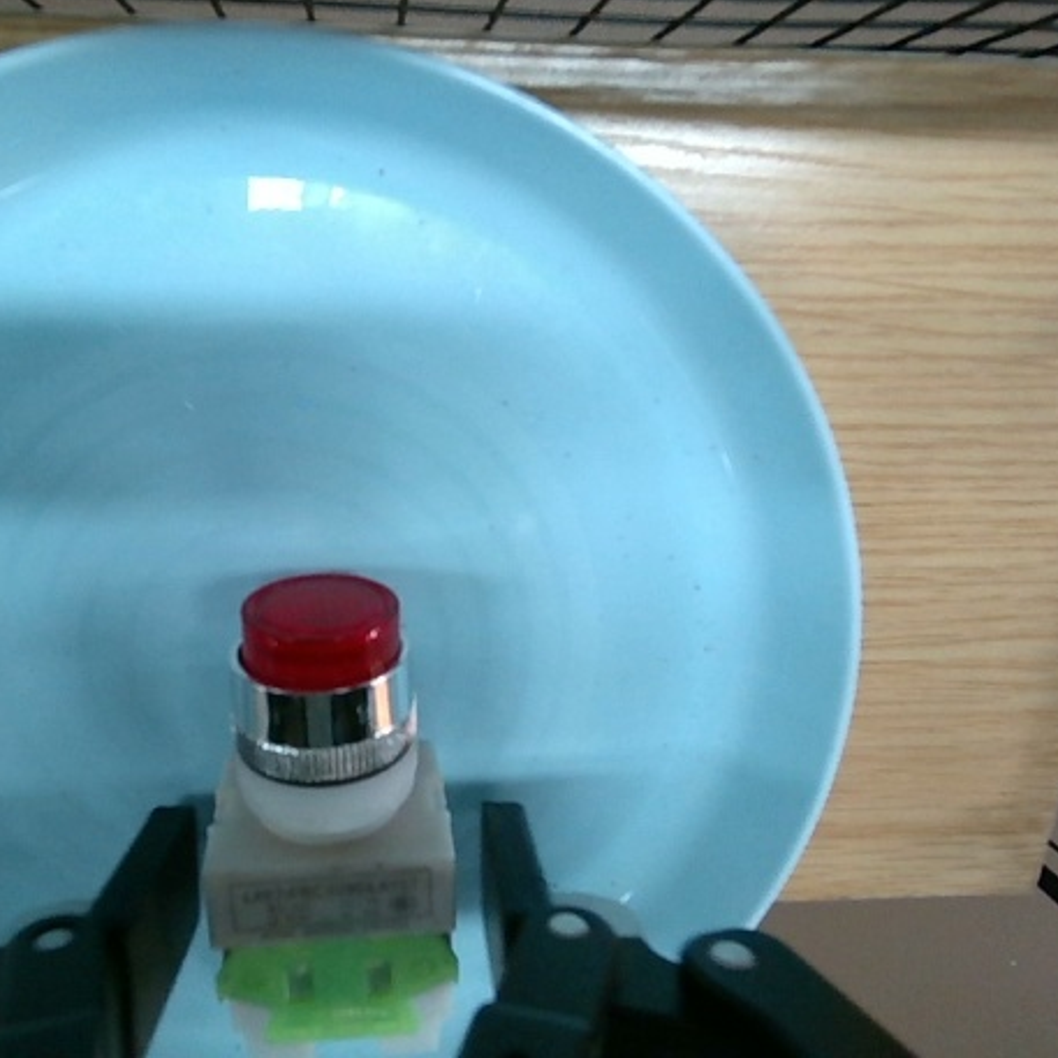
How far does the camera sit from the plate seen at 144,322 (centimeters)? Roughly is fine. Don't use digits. Fourteen centimetres
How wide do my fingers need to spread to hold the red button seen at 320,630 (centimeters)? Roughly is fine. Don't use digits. Two centimetres
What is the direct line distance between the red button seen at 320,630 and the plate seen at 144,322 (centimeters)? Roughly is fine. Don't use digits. Five centimetres
